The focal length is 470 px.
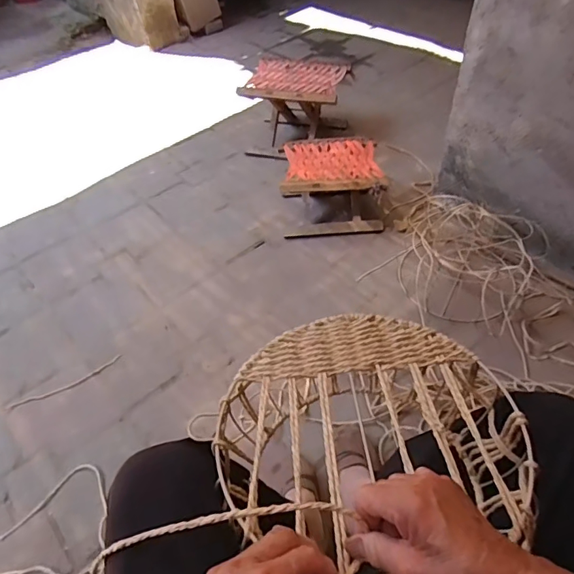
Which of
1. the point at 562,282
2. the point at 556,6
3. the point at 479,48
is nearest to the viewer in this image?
the point at 556,6

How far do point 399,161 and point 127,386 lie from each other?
118.0 centimetres

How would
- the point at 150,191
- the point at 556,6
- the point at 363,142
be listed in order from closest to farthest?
the point at 556,6
the point at 363,142
the point at 150,191

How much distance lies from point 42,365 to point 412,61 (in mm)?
2011

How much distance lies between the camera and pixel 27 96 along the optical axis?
2238 millimetres

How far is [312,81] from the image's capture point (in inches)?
60.75

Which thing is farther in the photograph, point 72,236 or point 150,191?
point 150,191

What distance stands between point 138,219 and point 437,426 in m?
1.238

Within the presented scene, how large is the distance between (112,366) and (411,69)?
1.875 meters

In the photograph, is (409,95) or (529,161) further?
(409,95)

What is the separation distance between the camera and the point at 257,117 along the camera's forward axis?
1892 mm

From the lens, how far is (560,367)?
106.8 centimetres

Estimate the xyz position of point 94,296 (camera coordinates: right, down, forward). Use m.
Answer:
(-0.509, 0.025, 1.239)

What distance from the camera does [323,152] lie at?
1.338 m

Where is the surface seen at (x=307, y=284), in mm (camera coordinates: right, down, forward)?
(55, -6, 1246)

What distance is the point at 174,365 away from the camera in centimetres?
107.4

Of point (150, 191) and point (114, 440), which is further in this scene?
point (150, 191)

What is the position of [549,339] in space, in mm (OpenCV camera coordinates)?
(630, 126, 1124)

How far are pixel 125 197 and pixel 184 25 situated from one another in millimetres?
1413

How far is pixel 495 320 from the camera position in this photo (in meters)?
1.117

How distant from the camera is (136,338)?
1.132 m

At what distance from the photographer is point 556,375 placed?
41.23 inches

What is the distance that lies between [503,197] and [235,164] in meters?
0.864
